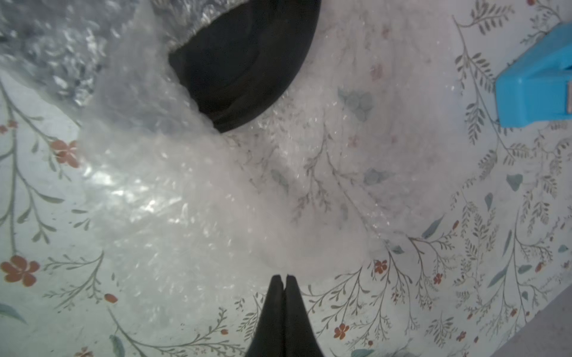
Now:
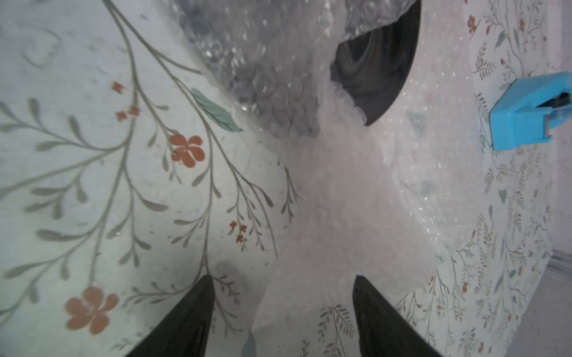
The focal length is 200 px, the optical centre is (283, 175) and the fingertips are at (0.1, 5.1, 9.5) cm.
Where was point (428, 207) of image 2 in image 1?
[376, 196]
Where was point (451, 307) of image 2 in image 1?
[414, 295]
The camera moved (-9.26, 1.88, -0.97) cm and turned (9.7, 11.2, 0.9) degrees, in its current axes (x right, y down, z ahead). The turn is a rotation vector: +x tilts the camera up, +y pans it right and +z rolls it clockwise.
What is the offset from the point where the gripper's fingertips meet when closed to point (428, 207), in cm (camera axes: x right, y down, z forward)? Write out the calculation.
Same point in image 1: (376, 196)
Lens distortion: small
With the camera's turn undone = (376, 196) rotated by (-9.7, -11.2, -0.9) degrees = (334, 227)
Shift in x = 334 - 428 = -94 px
Pixels from centre = 334 - 283 = 51 px
Depth = (focal length · move right - pixels from centre · move ahead) / shift = (200 · (-9.26) - 51 · (-0.97)) / (-94) = (-1852 - (-49.47)) / (-94) = -1802.53 / (-94) = 19.2 cm
Right of the camera ≈ 14.0 cm
Down from the camera ≈ 2.9 cm
From the fingertips = (right, down, depth) - fingertips = (14.0, 2.9, 19.2) - (0.1, 5.1, 9.5) = (13.9, -2.2, 9.7) cm
Would closing now pinch that exact spot? no
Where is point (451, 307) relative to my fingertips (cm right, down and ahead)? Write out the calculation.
Same point in image 1: (414, 295)
Lens distortion: small
With the camera's turn undone = (414, 295) rotated by (-9.7, -11.2, -0.9) degrees = (377, 328)
Shift in x = 377 - 451 = -74 px
Pixels from centre = 377 - 283 = 94 px
Depth = (focal length · move right - pixels from centre · move ahead) / shift = (200 · (-9.26) - 94 · (-0.97)) / (-74) = (-1852 - (-91.18)) / (-74) = -1760.82 / (-74) = 23.8 cm
Right of the camera ≈ 20.0 cm
Down from the camera ≈ 14.7 cm
From the fingertips = (right, down, depth) - fingertips = (20.0, 14.7, 23.8) - (0.1, 5.1, 9.5) = (19.9, 9.6, 14.3) cm
Would closing now pinch that exact spot? no
